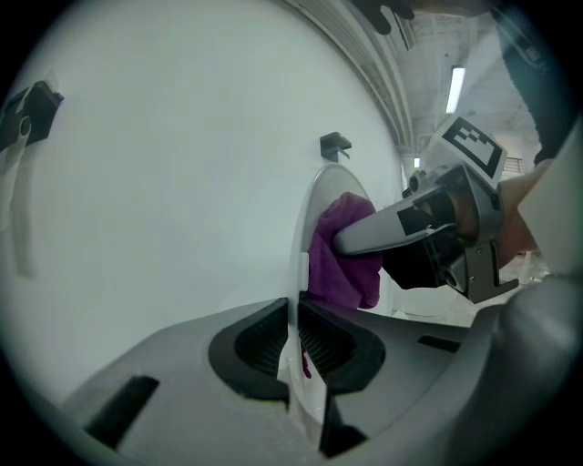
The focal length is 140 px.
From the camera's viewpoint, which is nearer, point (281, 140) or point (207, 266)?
point (207, 266)

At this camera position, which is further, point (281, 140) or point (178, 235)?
point (281, 140)

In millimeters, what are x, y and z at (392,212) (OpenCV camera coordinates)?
(80, -16, 94)

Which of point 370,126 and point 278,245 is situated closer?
point 278,245

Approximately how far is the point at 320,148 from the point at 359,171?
1.676ft

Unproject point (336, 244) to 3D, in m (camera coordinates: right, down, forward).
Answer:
(0.043, 0.011, 0.127)

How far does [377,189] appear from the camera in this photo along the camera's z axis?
130.5 cm

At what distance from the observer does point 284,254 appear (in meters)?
0.50

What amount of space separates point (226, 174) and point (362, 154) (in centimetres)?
111.6

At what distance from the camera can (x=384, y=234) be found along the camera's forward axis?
3.93 inches

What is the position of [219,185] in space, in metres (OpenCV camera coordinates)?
(-0.189, -0.126, 0.331)

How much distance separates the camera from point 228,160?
1.106 ft

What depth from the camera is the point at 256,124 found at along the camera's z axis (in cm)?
37.7

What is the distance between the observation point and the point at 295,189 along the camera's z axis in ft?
1.69

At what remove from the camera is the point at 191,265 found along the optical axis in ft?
0.97

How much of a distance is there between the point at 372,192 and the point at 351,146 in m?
0.69

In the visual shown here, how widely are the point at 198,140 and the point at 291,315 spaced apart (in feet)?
1.38

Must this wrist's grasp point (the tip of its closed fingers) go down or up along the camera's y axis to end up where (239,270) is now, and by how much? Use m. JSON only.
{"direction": "down", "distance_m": 0.060}

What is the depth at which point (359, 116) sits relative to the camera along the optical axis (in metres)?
0.98

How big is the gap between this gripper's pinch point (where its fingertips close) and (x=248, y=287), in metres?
0.35

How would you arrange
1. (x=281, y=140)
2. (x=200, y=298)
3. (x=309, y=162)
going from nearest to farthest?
1. (x=200, y=298)
2. (x=281, y=140)
3. (x=309, y=162)

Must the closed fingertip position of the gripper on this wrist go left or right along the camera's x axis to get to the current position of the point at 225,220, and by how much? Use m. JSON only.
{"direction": "left", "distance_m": 0.185}

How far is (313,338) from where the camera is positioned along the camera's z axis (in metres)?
0.08

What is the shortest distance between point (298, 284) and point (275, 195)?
0.39 meters

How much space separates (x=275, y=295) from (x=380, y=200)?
60.13 inches

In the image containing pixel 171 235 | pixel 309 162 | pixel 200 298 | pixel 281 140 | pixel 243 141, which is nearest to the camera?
pixel 171 235

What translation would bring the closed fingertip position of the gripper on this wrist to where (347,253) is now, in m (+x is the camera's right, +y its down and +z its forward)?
(0.044, -0.034, 0.012)
